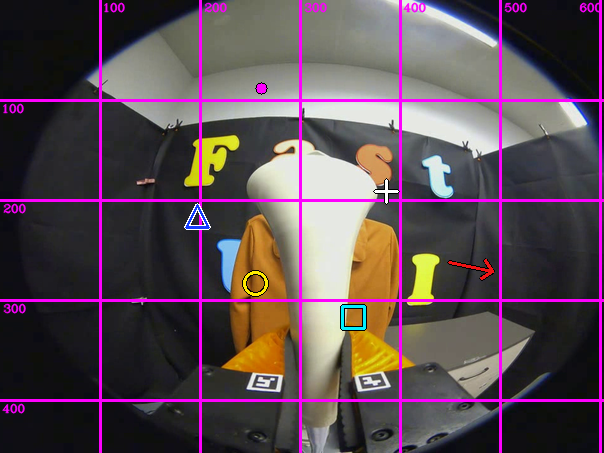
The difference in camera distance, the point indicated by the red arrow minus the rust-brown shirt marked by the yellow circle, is 28.2 cm.
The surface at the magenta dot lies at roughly 103.2 cm from the camera.
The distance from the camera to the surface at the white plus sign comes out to 93.8 cm.
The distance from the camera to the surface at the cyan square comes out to 45.0 cm.
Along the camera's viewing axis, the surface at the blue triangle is 88.8 cm out.
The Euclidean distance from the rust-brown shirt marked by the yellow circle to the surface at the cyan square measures 25.8 cm.
